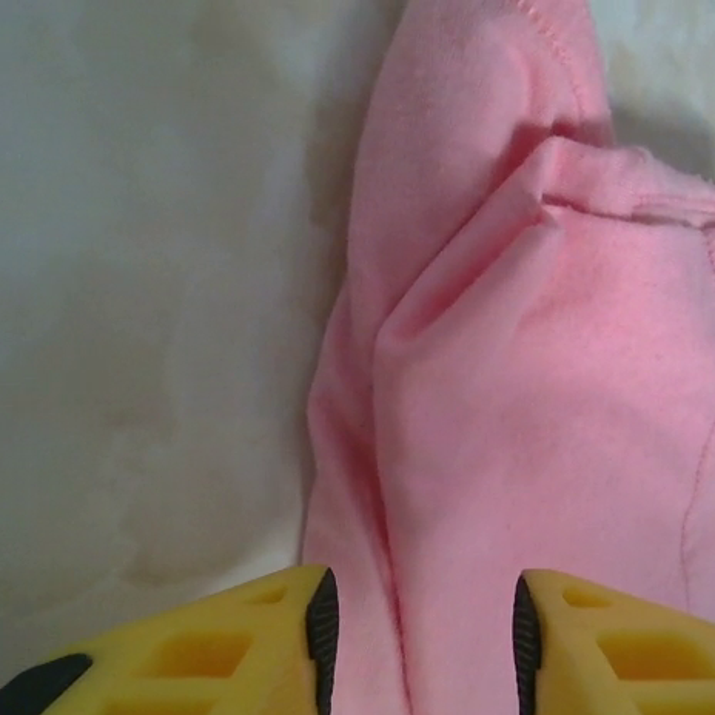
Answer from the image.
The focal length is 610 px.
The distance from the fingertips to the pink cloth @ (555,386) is 1.8 inches.
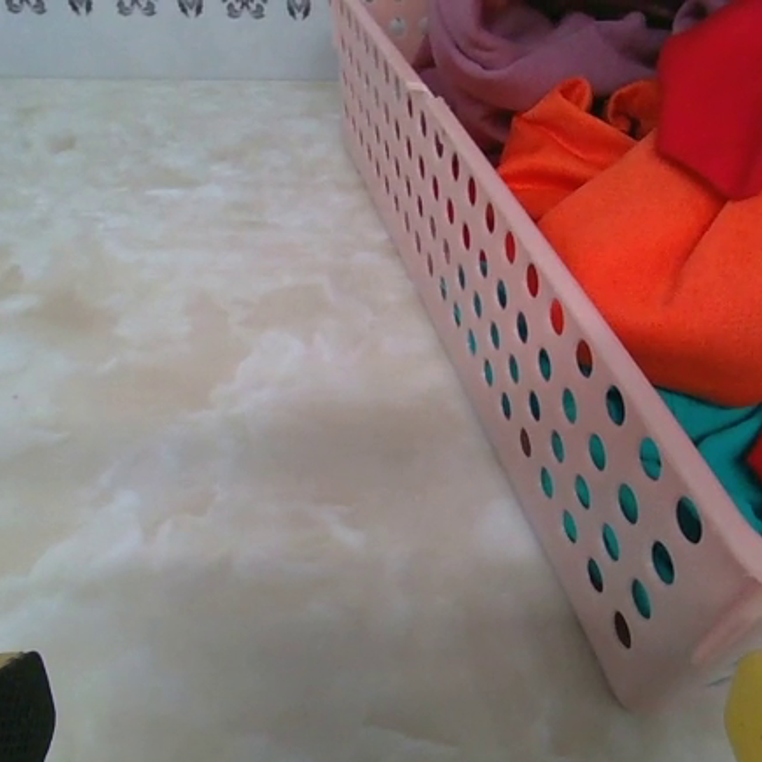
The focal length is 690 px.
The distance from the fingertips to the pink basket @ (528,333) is 4.3 inches.
